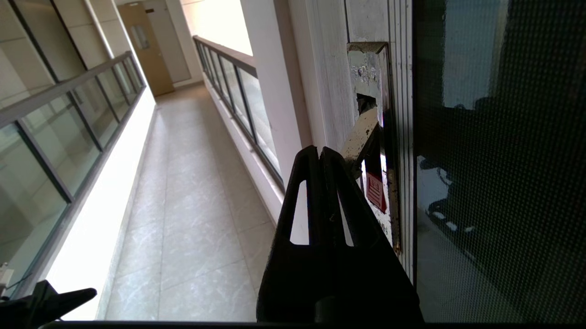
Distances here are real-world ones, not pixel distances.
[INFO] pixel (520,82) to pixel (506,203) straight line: 112 mm
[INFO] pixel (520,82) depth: 224 mm
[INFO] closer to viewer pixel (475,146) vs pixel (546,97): Pixel (546,97)
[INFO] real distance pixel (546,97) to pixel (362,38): 229 mm
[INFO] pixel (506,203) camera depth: 271 mm
